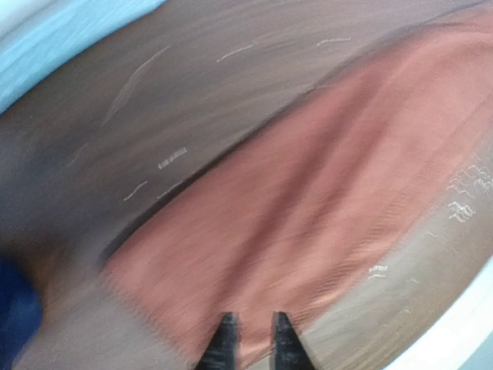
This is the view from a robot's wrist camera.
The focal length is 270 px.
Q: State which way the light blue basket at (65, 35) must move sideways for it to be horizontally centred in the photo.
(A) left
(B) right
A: (B)
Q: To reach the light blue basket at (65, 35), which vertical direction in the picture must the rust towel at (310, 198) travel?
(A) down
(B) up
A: (B)
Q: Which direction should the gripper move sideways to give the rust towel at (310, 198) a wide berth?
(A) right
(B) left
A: (B)
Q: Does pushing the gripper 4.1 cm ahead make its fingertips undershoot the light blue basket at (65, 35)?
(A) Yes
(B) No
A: (A)
